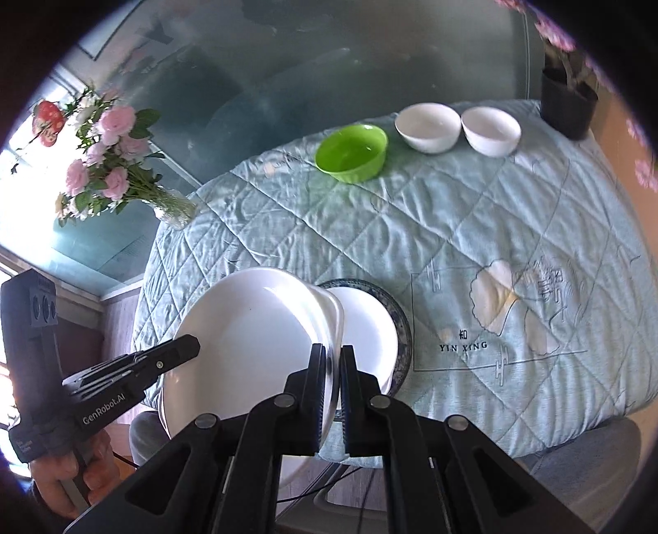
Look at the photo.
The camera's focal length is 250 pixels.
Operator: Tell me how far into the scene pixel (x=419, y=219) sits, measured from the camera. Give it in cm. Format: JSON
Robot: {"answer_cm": 30.1}
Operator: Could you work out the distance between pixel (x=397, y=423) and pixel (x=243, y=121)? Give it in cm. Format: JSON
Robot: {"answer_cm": 69.9}
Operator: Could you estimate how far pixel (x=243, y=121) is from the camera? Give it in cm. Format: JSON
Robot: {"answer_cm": 52.3}
